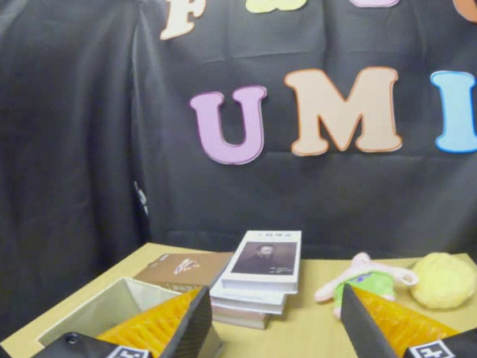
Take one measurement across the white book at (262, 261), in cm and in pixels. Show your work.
True size ≈ 16.5 cm
Edges: (230, 261), (299, 262)
Size in pixels = √((299 − 230)² + (262 − 261)²) = 69 px
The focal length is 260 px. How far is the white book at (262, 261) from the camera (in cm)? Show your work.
Depth = focal length × true size / size in pixels = 260 × 16.5 / 69 = 62.2 cm
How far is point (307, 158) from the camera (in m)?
0.89
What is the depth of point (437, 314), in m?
0.46
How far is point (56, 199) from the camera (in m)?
0.66
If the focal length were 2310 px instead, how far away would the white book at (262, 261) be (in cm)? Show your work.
Depth = focal length × true size / size in pixels = 2310 × 16.5 / 69 = 552.4 cm
